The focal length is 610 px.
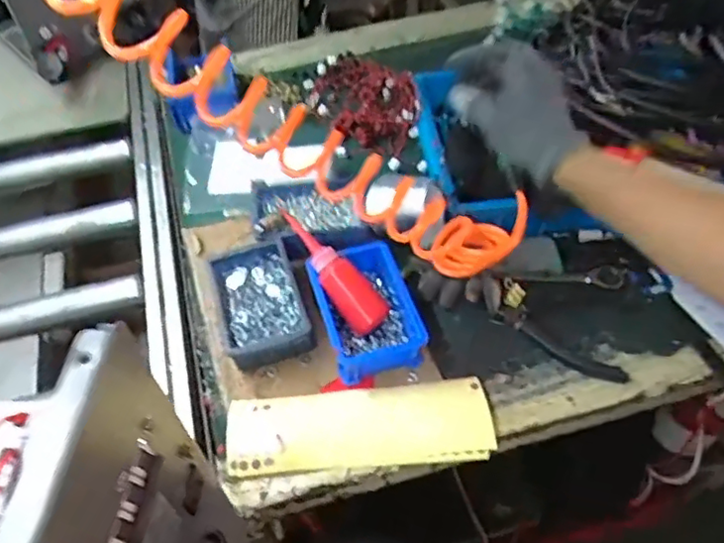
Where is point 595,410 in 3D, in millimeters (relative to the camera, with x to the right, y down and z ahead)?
(249, 149, 667)

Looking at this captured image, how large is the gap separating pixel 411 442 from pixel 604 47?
0.65m

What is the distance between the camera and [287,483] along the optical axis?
60.6 centimetres

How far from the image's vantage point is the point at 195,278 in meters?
0.76

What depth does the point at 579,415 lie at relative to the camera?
2.166ft

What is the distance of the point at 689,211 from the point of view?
465 millimetres

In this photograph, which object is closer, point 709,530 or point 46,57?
point 46,57

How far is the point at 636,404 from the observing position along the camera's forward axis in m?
0.67

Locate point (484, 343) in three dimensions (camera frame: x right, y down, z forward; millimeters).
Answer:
(138, 81, 701)

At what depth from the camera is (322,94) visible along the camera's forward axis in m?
0.97

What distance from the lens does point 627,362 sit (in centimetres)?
69.3

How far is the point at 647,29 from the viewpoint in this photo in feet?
3.27

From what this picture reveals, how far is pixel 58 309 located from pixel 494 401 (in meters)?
0.56

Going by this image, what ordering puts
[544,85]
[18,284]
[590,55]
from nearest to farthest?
1. [544,85]
2. [590,55]
3. [18,284]

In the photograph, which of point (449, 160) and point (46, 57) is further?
point (46, 57)

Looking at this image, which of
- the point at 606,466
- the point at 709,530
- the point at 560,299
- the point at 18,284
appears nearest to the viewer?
the point at 560,299

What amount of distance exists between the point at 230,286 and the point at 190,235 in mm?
127

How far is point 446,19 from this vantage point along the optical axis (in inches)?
46.94

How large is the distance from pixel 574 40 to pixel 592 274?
364mm

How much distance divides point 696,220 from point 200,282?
0.53 meters

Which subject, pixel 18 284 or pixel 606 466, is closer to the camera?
pixel 606 466

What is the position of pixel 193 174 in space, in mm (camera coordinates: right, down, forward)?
(-245, -140, 881)

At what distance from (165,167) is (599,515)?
0.88 m
